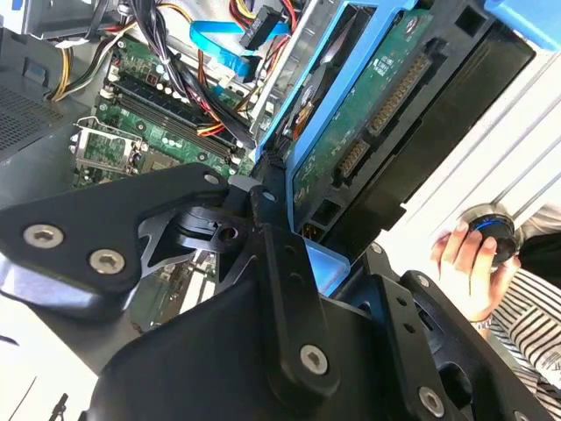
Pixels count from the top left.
**Which of these two is further from the camera: the spot at (35,21), the spot at (116,16)?**
spot at (116,16)

**Camera-wise, the spot at (230,200) or the spot at (298,248), which is closer?**
spot at (298,248)

**How far is the spot at (508,401) from where the picture was taken, in cm? Digits only.**
7.7

**Which one's further back, the spot at (222,50) or the spot at (394,36)?**
spot at (222,50)

